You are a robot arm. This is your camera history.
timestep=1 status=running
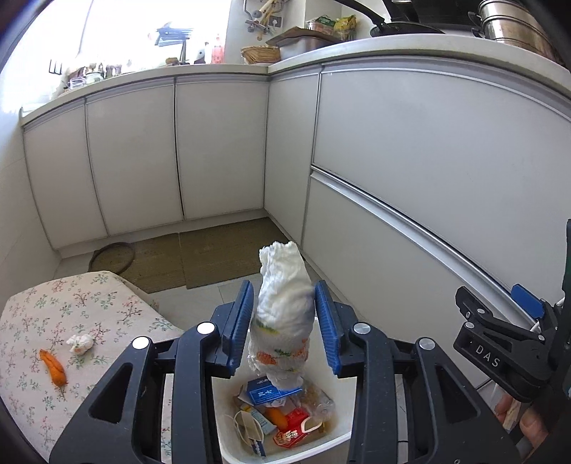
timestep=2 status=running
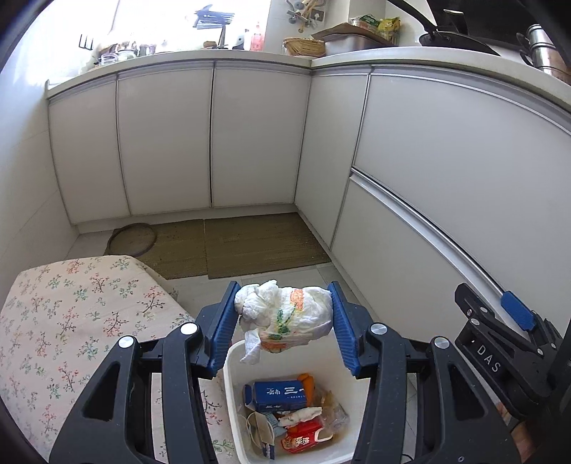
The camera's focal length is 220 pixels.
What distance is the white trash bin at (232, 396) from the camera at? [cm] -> around 22.6 centimeters
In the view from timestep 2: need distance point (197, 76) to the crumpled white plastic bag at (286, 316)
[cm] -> around 87.8 centimeters
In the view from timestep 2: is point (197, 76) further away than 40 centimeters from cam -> yes
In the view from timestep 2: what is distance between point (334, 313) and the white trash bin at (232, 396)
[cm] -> around 23.4 centimeters
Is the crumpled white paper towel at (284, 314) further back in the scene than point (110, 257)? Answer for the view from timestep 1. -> no
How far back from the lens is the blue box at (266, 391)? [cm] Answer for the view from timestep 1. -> around 36.5 centimeters
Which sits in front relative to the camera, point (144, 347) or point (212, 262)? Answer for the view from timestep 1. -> point (144, 347)
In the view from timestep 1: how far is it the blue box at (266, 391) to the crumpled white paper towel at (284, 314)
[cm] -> around 39.0 centimeters
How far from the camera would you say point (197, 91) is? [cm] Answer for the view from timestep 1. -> around 69.0 centimeters
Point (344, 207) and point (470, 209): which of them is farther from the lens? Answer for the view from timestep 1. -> point (344, 207)
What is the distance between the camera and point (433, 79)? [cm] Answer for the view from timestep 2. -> around 29.1 centimeters
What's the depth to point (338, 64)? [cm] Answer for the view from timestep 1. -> around 44.3 centimeters
